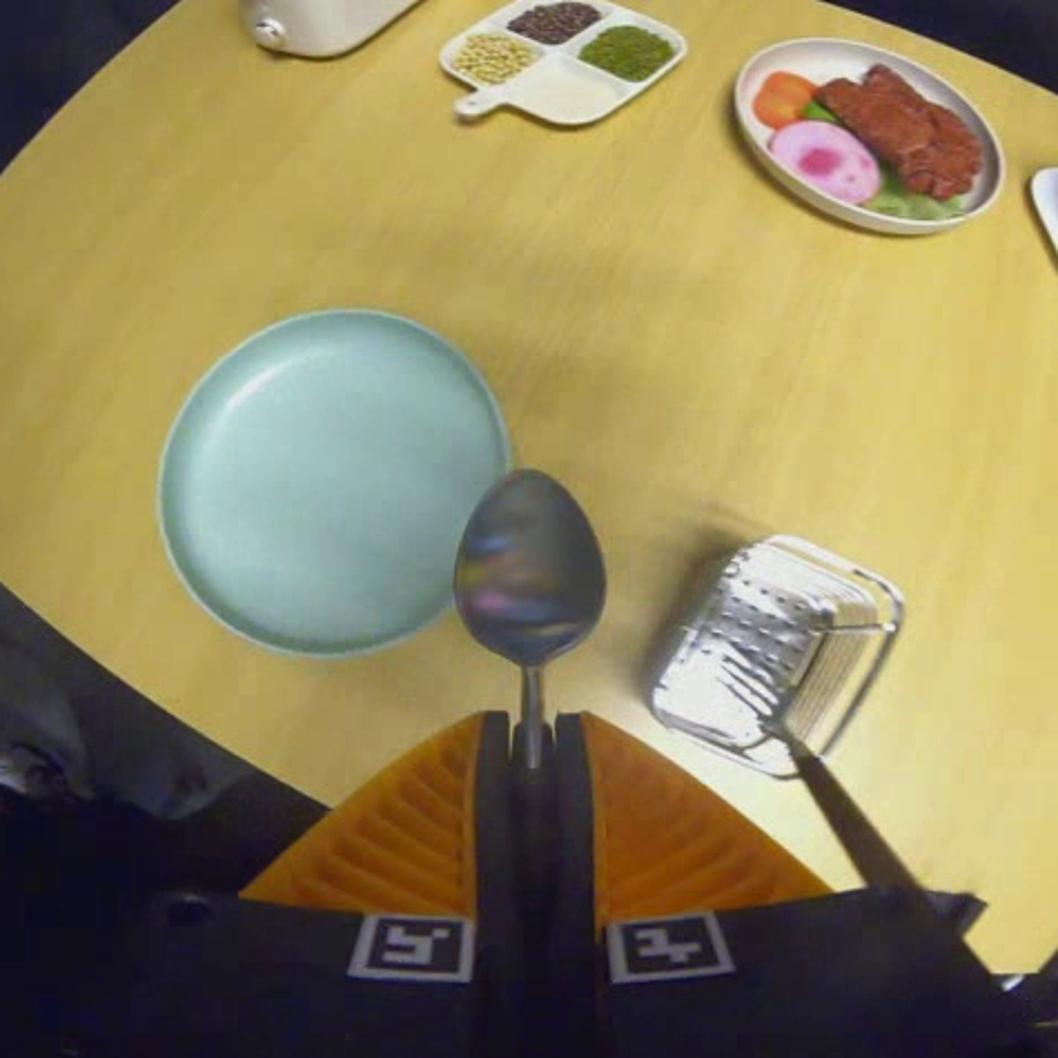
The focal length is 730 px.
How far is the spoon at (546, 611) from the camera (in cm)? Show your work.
Real span ≈ 3.2 cm
Opposite edges: (476, 641), (604, 587)
Apparent span = √((604 - 476)² + (641 - 587)²) = 139 px
Distance = focal length × real span / apparent span = 730 × 3.2 / 139 = 16.8 cm
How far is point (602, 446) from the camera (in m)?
0.40
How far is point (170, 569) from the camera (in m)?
0.39
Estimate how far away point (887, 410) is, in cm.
38.5
